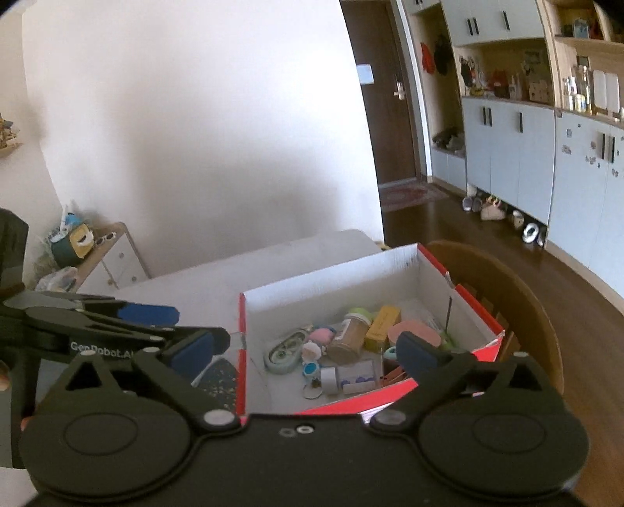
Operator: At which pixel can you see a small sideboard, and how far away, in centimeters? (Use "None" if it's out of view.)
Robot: (113, 257), 105.4 cm
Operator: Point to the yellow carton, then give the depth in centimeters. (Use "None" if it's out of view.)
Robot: (382, 326), 37.7 cm
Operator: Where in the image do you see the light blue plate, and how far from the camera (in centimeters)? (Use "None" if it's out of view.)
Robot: None
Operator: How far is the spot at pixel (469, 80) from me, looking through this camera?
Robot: 167.1 cm
